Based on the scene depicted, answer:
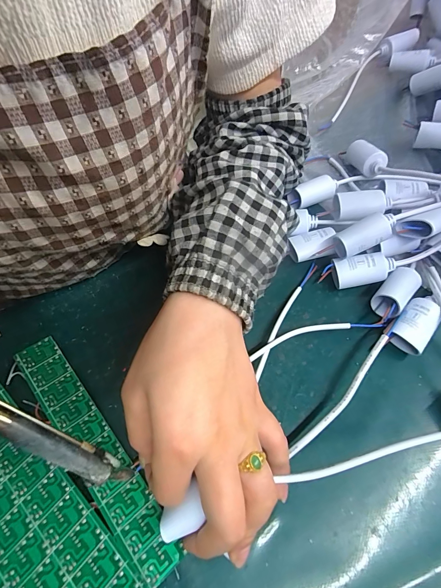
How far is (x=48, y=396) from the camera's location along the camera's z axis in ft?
0.786

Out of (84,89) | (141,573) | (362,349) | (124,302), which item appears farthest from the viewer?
(124,302)

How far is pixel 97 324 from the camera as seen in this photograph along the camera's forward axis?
0.933 ft

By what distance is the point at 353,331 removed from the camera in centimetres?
26.9

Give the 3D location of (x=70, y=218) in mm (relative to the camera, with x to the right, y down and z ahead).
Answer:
(-91, -46, 190)

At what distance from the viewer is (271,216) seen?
0.211 meters

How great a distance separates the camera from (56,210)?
182 mm

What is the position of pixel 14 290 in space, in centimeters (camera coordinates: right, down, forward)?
(-18.2, -0.3, 27.6)

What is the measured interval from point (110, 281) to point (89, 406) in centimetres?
11.6

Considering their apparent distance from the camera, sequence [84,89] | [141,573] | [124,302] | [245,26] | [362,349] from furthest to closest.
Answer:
[124,302] → [362,349] → [245,26] → [141,573] → [84,89]

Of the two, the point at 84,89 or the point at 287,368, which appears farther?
the point at 287,368

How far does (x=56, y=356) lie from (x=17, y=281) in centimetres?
7.1

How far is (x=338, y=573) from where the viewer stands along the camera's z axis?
198 mm

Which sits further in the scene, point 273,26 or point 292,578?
point 273,26

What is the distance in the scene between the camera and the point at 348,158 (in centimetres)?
35.4

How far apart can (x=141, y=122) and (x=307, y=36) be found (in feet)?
0.526

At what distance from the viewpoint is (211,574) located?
198mm

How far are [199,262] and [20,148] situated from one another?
108mm

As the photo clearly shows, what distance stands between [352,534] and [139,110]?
292mm

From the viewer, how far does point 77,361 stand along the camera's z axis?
269 mm

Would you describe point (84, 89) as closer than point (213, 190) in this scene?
Yes

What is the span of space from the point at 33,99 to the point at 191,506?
228 millimetres

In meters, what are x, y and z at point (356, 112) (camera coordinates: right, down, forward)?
(0.177, -0.235, 0.406)
